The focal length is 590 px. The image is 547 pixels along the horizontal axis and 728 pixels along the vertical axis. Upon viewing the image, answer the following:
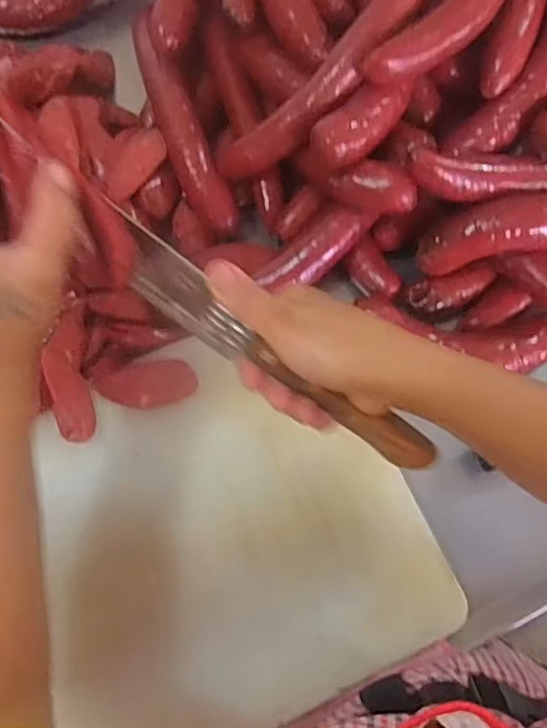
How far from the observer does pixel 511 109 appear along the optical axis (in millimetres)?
477

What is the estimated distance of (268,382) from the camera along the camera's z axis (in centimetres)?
35.3

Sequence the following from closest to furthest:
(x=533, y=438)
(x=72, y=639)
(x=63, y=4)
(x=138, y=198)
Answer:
(x=533, y=438), (x=72, y=639), (x=138, y=198), (x=63, y=4)

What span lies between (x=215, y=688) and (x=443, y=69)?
520 mm

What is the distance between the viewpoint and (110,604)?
17.05 inches

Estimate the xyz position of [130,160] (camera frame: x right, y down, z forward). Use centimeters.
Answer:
(-12.6, -17.9, 52.8)

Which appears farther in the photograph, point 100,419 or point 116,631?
point 100,419

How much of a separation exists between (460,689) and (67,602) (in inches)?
10.96

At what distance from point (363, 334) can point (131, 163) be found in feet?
1.06

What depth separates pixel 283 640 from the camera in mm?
436

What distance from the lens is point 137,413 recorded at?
47.6 cm

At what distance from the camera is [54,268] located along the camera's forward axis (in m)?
0.30

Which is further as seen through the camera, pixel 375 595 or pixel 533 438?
pixel 375 595

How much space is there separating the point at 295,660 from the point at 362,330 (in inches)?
10.67

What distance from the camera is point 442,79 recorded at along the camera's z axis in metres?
0.49

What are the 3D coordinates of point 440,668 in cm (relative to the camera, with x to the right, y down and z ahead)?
(11.5, 21.1, 39.7)

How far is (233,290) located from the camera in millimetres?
323

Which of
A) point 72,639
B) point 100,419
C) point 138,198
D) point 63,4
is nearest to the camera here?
point 72,639

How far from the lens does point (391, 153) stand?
0.48m

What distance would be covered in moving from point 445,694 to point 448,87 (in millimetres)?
461

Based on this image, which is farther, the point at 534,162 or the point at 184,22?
the point at 184,22

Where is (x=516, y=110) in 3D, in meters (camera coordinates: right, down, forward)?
(0.195, -0.204, 0.477)

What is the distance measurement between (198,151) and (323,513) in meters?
0.33
